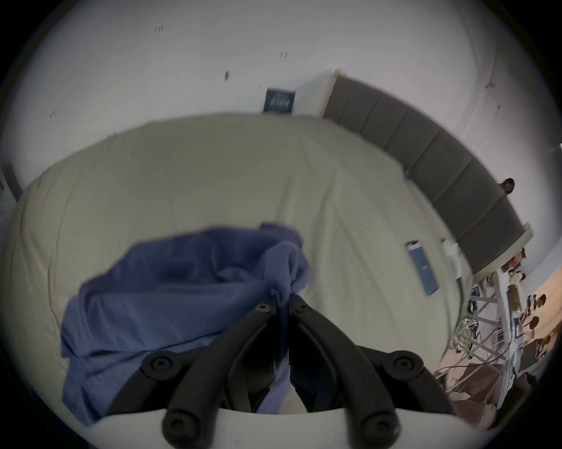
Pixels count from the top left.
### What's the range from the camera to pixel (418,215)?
37.0 cm

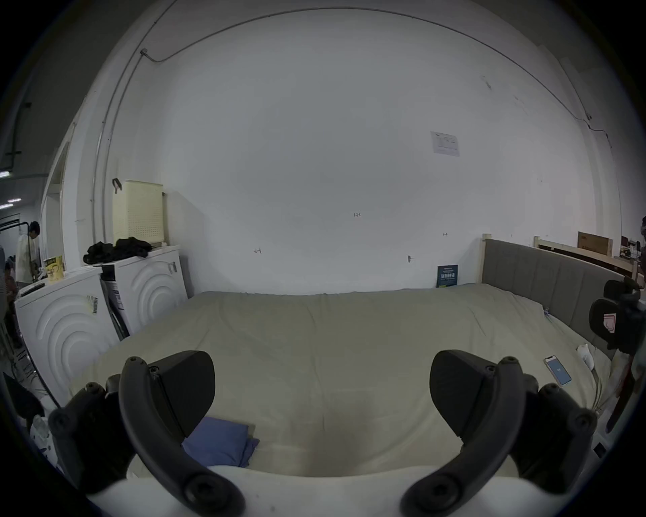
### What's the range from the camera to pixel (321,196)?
112.1 cm

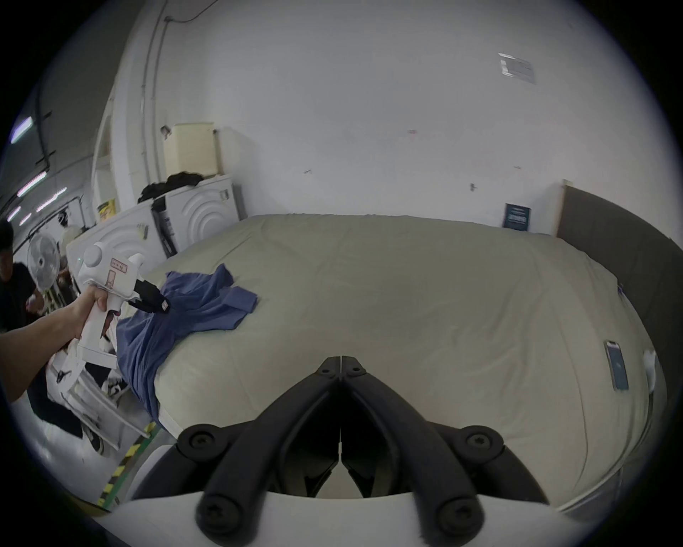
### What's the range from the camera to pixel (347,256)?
61.9 cm

